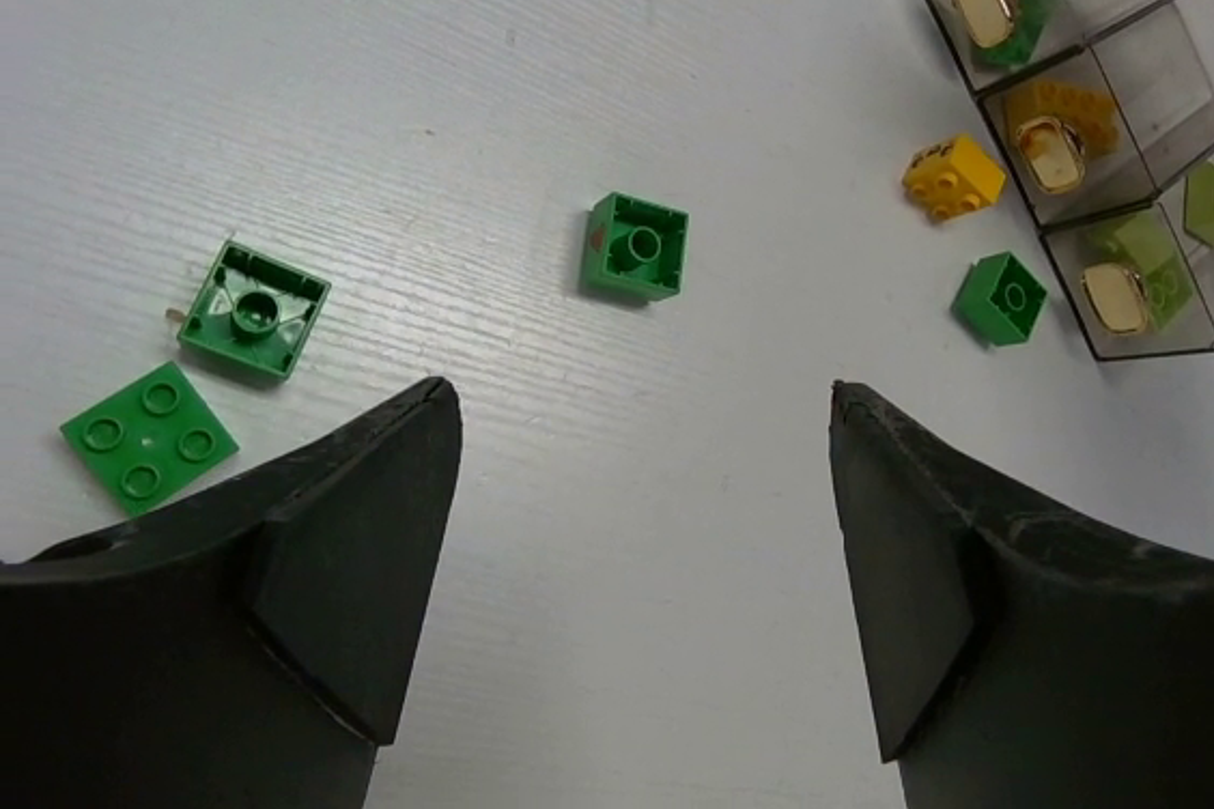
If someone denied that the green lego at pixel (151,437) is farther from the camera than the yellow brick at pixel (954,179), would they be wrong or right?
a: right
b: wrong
a
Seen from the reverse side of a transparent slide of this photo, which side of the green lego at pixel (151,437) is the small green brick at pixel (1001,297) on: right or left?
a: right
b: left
b
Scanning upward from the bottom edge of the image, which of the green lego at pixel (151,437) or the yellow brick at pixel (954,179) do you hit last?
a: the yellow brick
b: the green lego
a
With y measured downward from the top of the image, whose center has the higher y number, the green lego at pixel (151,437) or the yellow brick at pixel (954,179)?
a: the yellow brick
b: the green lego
b
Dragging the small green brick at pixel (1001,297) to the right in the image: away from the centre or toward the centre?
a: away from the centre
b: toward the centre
a
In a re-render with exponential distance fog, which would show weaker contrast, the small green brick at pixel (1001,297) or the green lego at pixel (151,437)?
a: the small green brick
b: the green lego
a
